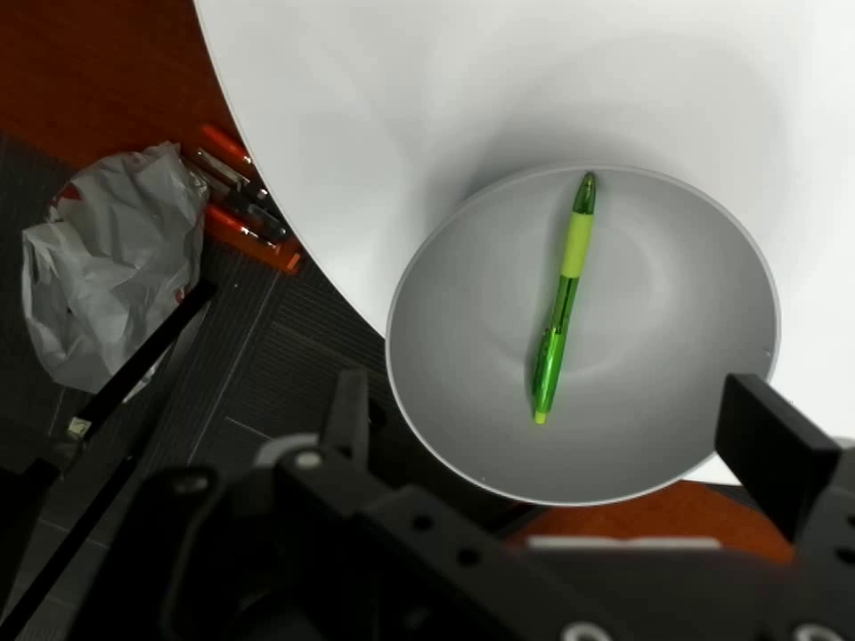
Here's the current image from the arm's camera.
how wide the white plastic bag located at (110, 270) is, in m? 0.236 metres
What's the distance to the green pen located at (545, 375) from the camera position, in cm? 33.7 centimetres
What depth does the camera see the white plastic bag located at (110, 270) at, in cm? 90.2 centimetres
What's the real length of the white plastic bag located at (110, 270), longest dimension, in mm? 343 millimetres
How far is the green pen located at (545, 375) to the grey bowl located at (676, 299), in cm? 7.7 centimetres
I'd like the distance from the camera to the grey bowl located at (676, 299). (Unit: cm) 33.5 centimetres
